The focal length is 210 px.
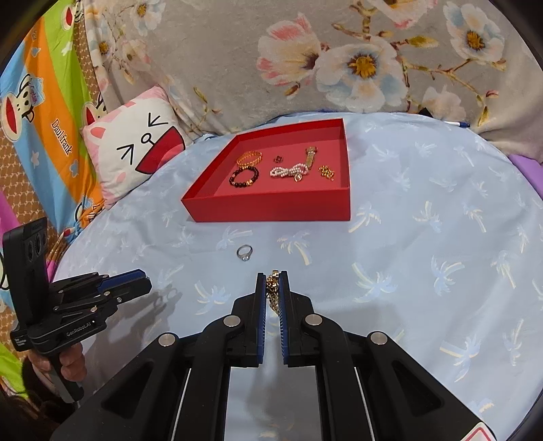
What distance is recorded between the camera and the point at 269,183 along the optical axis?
34.8cm

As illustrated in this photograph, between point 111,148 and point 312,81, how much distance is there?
24.42 inches

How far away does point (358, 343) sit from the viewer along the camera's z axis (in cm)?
6.5

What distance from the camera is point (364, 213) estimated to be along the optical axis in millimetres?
246

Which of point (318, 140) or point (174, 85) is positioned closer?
point (318, 140)

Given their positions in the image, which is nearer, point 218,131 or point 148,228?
point 148,228

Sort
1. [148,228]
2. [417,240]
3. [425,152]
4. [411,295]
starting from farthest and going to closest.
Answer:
[148,228], [425,152], [417,240], [411,295]

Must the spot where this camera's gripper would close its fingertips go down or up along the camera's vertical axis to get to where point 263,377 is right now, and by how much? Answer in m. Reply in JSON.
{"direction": "down", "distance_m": 0.088}

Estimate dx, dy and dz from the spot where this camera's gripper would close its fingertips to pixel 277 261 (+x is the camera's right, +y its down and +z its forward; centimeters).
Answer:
(0.4, 0.0, 10.2)

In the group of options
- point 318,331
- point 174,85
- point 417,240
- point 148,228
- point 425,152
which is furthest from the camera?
point 174,85

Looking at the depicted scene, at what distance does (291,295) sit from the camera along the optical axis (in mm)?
94

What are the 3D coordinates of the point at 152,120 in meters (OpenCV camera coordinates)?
(-0.391, -0.350, 0.535)

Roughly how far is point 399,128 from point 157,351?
0.48 metres

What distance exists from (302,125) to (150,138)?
472 millimetres

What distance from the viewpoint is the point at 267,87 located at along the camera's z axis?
47.3 centimetres

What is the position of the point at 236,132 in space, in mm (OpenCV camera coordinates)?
(-120, -316, 635)

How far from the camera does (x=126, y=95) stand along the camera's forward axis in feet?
1.82

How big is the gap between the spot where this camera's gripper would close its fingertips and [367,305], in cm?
9.7

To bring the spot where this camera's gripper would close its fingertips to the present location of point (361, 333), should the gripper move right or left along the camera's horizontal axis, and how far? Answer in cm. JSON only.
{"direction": "right", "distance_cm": 7.3}

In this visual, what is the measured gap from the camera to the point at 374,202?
0.25 meters

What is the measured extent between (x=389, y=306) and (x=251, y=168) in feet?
1.10

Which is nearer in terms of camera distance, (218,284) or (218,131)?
(218,284)

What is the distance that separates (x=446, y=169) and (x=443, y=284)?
22.6 cm

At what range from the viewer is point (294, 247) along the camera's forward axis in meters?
0.24

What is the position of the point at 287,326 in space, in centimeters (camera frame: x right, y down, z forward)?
(0.6, 3.7, 7.3)

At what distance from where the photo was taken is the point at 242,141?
1.496ft

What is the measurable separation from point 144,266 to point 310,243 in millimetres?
251
